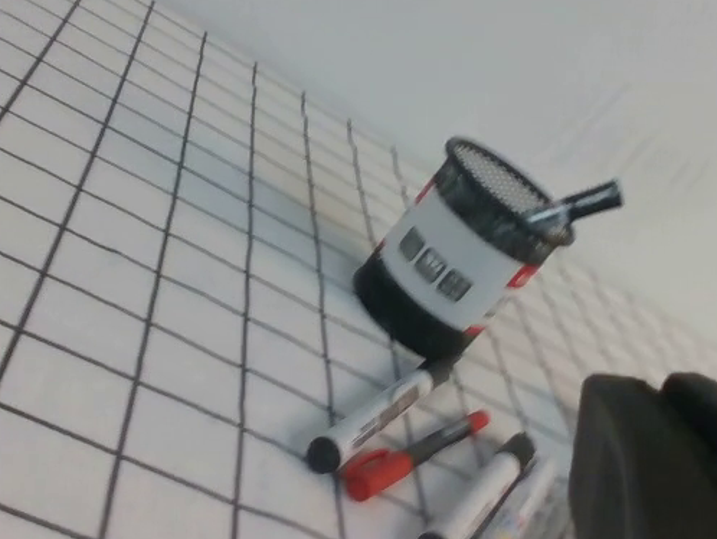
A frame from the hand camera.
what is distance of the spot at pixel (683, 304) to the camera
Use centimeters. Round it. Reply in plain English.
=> From where the picture was taken, the spot at pixel (683, 304) is about 92cm away.
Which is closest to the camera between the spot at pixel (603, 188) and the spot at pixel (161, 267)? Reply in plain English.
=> Looking at the spot at pixel (603, 188) and the spot at pixel (161, 267), what sits nearer the lens is the spot at pixel (161, 267).
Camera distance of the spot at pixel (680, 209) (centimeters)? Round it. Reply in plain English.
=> In this image, the depth of the spot at pixel (680, 209) is roughly 86cm.
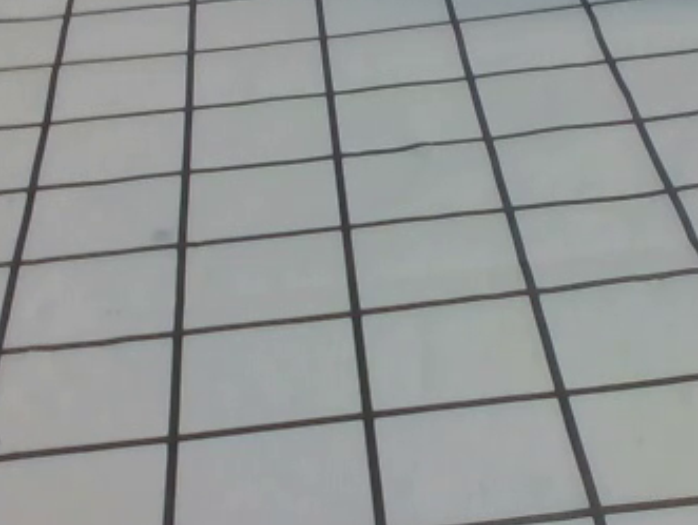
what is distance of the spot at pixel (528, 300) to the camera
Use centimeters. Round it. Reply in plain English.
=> From where the picture was taken, the spot at pixel (528, 300) is about 34cm away.
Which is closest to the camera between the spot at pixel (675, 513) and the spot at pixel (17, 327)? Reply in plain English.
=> Looking at the spot at pixel (675, 513) and the spot at pixel (17, 327), what sits nearer the lens is the spot at pixel (675, 513).
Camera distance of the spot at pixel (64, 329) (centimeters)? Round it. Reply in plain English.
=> In this image, the depth of the spot at pixel (64, 329) is roughly 35cm.
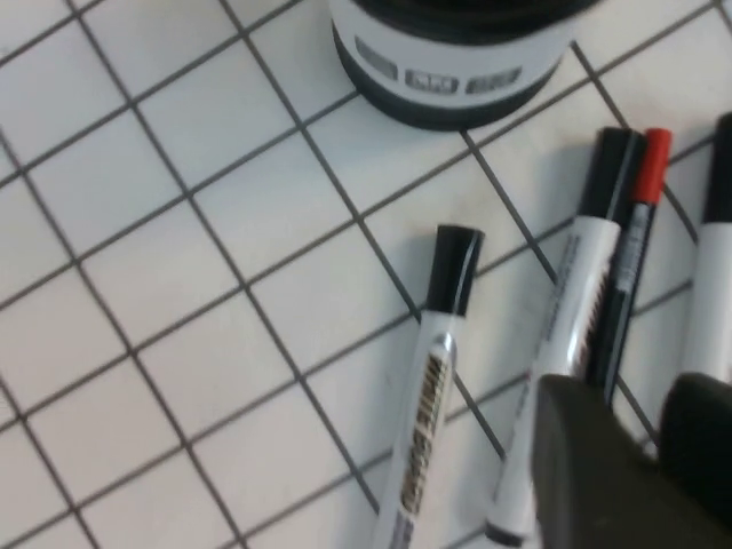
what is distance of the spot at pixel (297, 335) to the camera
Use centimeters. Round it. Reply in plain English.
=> From where the picture was taken, the spot at pixel (297, 335) is about 25cm away.
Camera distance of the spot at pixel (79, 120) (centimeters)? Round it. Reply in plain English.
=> In this image, the depth of the spot at pixel (79, 120) is roughly 26cm.
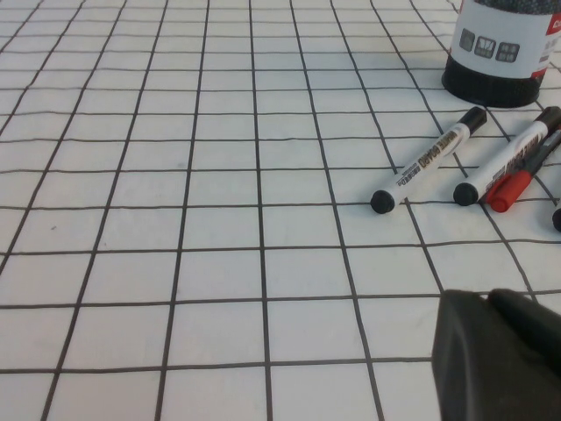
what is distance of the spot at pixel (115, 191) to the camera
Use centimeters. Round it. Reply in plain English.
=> From where the picture was taken, the spot at pixel (115, 191) is about 35cm away.
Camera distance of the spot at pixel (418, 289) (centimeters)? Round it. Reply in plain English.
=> In this image, the depth of the spot at pixel (418, 289) is roughly 29cm.
